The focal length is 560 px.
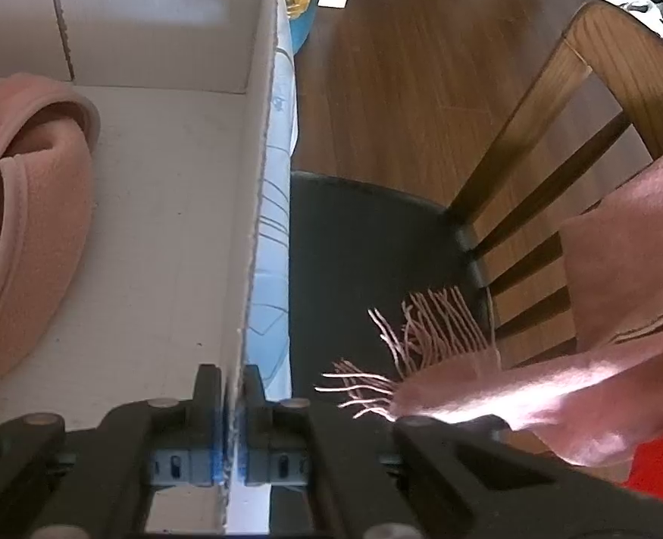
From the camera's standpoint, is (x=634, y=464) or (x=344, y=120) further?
(x=344, y=120)

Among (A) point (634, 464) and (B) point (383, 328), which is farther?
(B) point (383, 328)

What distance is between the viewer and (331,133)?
1.254 meters

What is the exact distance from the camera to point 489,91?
1.432 m

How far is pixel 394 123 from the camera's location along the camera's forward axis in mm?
1307

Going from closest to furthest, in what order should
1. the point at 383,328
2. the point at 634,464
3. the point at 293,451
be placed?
the point at 293,451
the point at 634,464
the point at 383,328

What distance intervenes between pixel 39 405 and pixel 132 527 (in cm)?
18.5

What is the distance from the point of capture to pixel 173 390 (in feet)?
0.760

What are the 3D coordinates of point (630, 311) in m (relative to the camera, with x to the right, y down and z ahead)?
(0.245, 0.035, 0.413)

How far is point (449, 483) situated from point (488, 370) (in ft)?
1.756

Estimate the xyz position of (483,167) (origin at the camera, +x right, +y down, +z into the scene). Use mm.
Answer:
(182, -117, 643)

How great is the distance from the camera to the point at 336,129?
1262mm

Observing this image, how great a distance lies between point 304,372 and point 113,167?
0.348m

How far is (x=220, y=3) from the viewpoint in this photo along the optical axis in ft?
0.789

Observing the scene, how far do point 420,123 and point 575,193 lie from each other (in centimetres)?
41.6

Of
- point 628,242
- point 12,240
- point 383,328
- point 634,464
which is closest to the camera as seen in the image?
point 12,240

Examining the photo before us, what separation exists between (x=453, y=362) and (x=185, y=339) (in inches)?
15.53

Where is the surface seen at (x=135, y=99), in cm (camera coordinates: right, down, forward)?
(-10.6, -9.4, 28.8)

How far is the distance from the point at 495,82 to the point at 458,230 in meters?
0.943

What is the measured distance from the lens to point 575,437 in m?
0.436

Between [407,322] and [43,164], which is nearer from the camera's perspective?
[43,164]

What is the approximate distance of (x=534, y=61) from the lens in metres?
1.546

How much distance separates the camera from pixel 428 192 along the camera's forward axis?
1.236 meters
